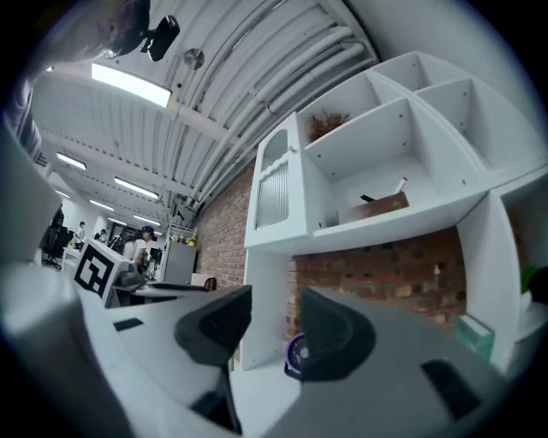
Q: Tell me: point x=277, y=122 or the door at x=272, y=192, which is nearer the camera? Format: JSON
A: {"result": "door at x=272, y=192"}
